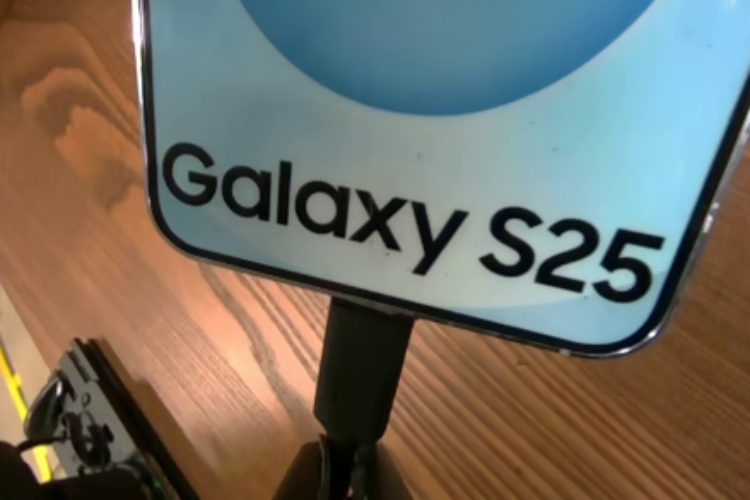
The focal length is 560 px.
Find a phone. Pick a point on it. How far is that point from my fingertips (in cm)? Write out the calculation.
Where the fingertips would meet: pixel (342, 465), depth ≈ 9.5 cm
Phone: pixel (448, 127), depth ≈ 6.2 cm
Ahead = object depth - fingertip depth = 6.2 - 9.5 = -3.3 cm
Right of the fingertips ≈ 1.2 cm
Down from the fingertips ≈ -5.0 cm
Straight-line distance = √(ahead² + right² + down²) = √((-3.3)² + 1.2² + (-5.0)²) = 6.1 cm
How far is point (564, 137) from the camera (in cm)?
5.9
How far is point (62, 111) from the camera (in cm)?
52.9
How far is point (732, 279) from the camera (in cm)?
24.4
